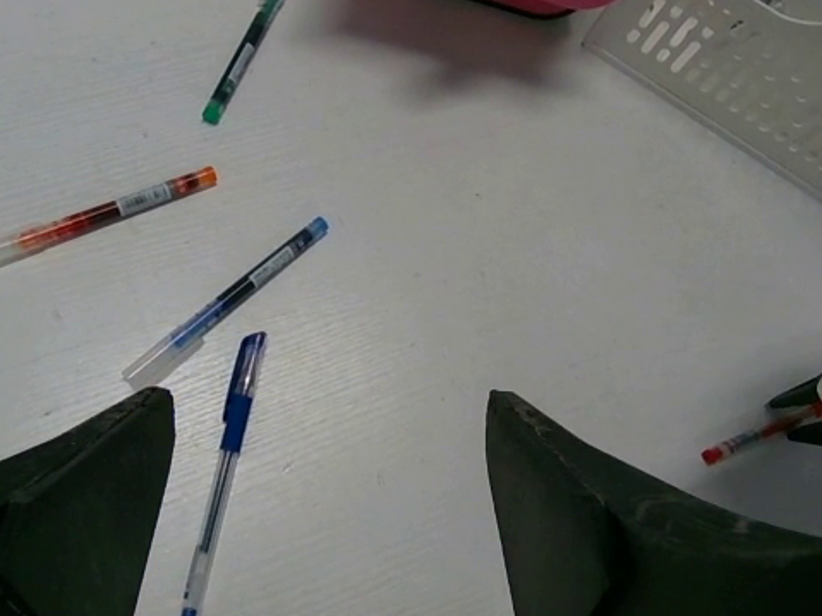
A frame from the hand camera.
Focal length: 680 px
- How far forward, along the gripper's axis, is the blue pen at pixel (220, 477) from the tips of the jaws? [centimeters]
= 7.4
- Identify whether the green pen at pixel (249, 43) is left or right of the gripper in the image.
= left
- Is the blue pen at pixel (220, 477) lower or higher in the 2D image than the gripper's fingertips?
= lower
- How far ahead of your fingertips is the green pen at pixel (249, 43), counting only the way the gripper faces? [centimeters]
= 32.4
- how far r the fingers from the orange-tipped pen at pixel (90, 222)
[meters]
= 0.270
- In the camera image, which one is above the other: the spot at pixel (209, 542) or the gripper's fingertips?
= the gripper's fingertips
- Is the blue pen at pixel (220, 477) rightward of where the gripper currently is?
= no
